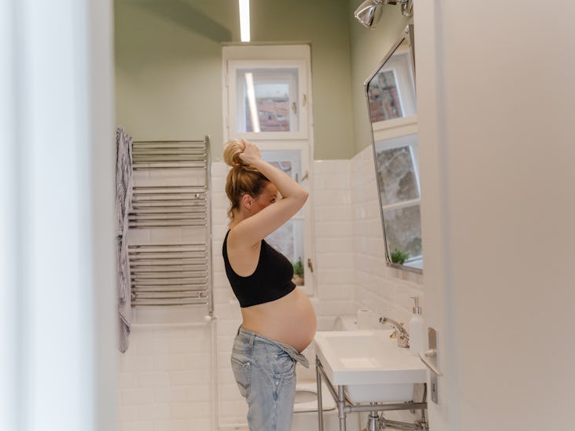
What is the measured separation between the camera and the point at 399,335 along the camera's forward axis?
84.8 inches

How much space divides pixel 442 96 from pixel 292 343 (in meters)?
1.23

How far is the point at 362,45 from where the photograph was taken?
306 centimetres

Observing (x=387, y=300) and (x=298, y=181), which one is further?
(x=298, y=181)

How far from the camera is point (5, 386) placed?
24cm

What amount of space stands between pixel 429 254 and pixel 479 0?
0.61 meters

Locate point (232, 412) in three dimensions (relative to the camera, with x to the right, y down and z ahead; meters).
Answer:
(-0.39, 1.39, 3.25)

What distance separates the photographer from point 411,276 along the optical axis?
2.16 m

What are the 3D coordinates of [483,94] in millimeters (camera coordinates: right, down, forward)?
(407, -251, 970)

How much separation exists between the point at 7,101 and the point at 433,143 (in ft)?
3.53

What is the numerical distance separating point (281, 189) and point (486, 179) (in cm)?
113

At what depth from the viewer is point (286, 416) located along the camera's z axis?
1866 millimetres

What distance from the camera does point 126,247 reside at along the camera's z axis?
3161mm

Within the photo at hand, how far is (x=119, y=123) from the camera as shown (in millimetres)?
3366

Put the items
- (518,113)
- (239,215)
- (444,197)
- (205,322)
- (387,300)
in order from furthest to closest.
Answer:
(205,322)
(387,300)
(239,215)
(444,197)
(518,113)

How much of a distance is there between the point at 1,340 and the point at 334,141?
11.0 feet

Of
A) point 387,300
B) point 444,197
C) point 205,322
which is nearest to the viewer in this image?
point 444,197

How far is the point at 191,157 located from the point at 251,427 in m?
2.02

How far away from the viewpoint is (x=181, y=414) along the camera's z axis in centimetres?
328

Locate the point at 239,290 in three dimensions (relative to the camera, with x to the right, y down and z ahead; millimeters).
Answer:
(-206, 319, 1976)

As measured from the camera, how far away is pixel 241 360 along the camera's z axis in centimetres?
191

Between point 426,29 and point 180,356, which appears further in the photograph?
point 180,356

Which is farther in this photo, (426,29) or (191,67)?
(191,67)
